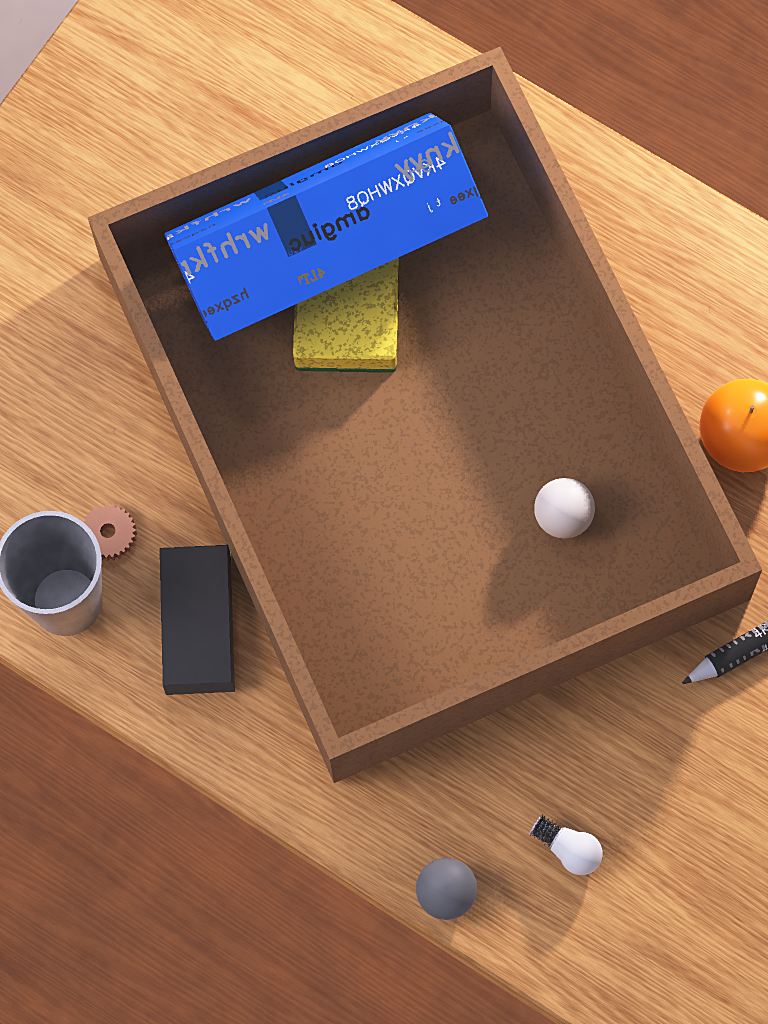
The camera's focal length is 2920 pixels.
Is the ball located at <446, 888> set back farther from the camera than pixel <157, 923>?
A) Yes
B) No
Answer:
B)
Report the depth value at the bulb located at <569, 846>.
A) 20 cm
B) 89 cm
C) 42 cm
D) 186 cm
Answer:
D)
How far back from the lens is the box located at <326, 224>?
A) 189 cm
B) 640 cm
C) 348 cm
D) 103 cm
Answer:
A)
